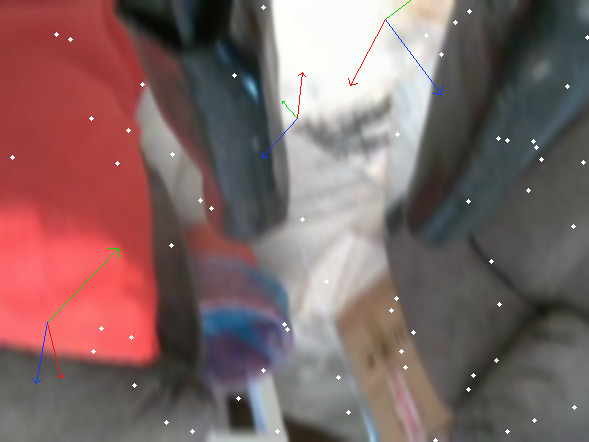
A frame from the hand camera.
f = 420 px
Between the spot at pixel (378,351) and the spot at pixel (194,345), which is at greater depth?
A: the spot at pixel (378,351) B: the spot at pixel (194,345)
A

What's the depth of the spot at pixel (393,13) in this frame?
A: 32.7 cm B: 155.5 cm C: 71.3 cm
C

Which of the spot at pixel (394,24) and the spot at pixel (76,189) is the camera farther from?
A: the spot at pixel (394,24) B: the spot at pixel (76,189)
A

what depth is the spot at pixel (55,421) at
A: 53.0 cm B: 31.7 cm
B

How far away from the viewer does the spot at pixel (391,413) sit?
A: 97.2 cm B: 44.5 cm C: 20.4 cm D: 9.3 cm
A

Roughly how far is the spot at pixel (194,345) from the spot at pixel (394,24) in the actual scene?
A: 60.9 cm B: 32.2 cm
A

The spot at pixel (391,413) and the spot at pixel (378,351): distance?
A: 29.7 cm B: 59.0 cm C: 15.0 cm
C

